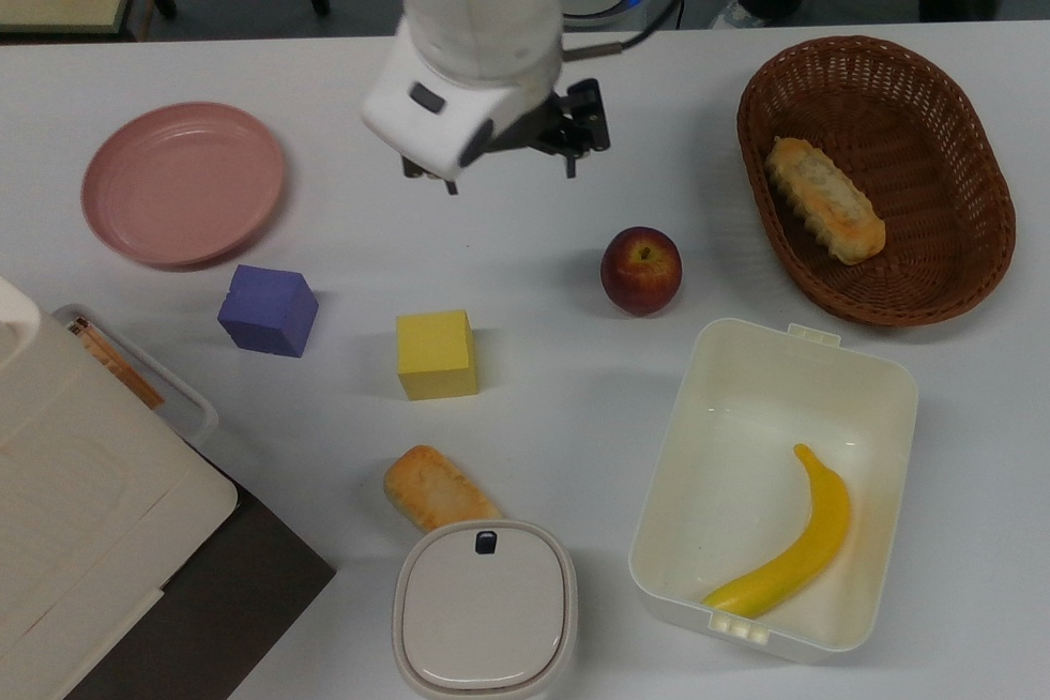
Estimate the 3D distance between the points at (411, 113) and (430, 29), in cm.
5.5
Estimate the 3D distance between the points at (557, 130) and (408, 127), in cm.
16.8
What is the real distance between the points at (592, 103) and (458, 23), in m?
0.188
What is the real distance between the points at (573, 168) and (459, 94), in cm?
20.6
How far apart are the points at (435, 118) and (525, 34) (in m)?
0.074
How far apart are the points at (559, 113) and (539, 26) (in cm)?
14.2
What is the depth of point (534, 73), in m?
0.547
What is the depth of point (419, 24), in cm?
51.6
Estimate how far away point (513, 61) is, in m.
0.526
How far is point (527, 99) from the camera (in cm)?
56.8
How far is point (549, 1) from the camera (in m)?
0.514
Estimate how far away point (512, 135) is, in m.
0.617
